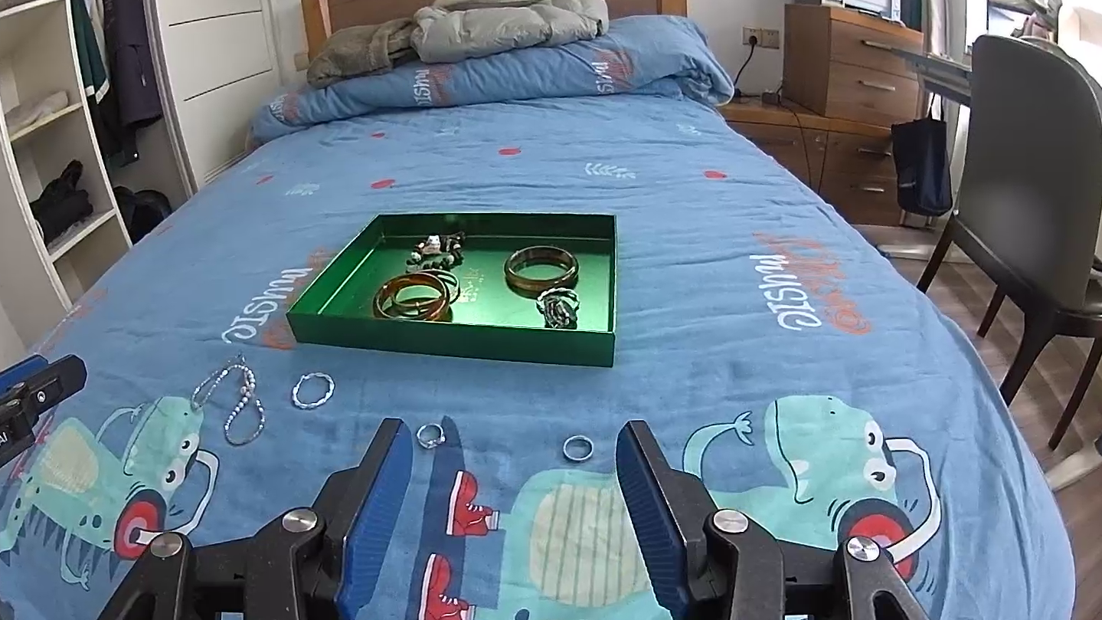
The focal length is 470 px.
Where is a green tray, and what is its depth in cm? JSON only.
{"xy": [496, 237], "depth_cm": 56.6}
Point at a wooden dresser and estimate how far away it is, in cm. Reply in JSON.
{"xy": [845, 88], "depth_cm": 127.5}
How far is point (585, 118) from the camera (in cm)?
107.7
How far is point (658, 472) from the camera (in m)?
0.083
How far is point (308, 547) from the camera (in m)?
0.064
